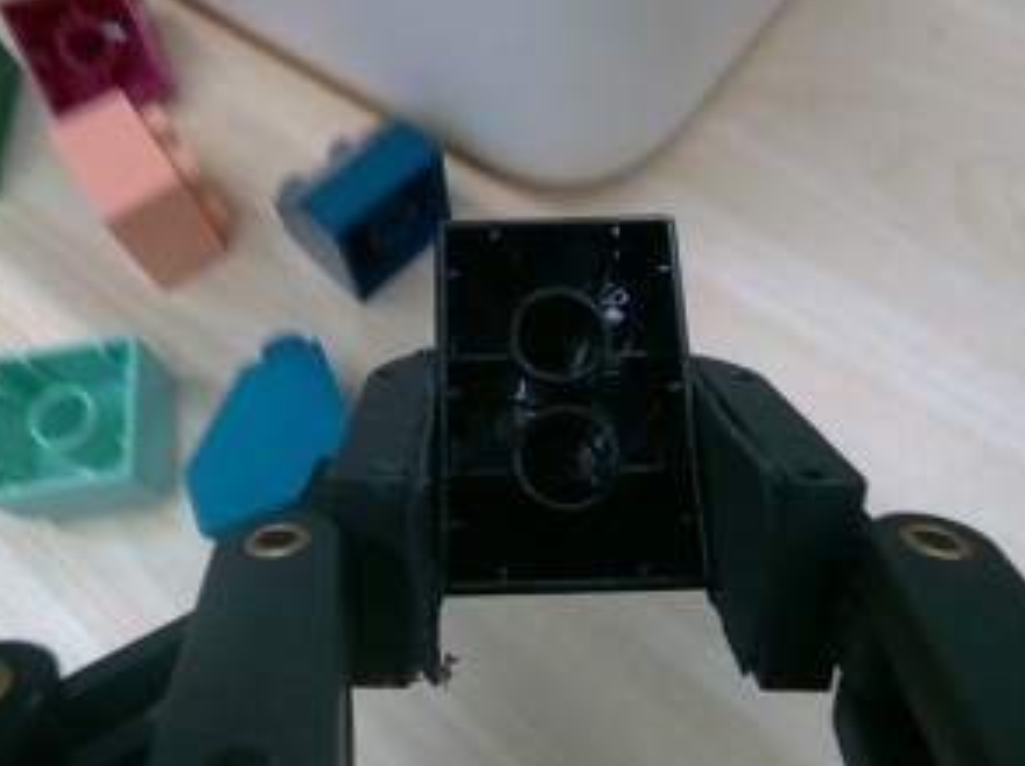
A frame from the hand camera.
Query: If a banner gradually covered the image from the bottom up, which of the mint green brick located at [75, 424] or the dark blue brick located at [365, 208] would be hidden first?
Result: the mint green brick
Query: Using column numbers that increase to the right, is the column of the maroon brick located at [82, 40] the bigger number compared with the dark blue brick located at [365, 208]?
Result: no
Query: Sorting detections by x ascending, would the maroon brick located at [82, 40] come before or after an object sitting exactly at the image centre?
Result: before
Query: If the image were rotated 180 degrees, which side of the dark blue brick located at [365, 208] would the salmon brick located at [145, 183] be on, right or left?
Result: right
